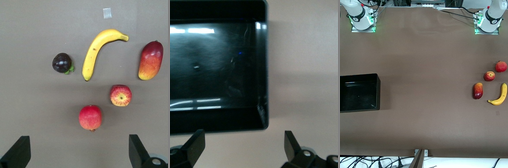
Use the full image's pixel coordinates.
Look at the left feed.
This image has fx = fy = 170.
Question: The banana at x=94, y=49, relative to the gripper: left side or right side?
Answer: I'd say right.

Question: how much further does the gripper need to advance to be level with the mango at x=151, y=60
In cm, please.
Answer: 32.5 cm along the approach axis.

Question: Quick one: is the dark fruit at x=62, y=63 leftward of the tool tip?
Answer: yep

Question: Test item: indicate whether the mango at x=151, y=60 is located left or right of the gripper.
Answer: From what I can see, right.

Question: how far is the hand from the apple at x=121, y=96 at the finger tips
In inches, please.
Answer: 13.9 in.

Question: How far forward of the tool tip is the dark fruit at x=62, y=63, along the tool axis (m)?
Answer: 0.347 m forward.

